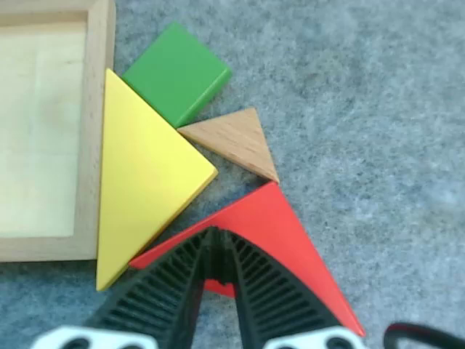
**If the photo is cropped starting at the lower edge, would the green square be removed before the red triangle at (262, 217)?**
no

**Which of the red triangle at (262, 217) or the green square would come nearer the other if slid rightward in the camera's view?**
the green square

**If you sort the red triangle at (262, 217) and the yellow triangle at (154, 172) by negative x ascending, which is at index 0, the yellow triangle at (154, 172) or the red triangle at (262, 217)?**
the red triangle

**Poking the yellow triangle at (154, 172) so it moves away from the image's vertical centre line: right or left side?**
right

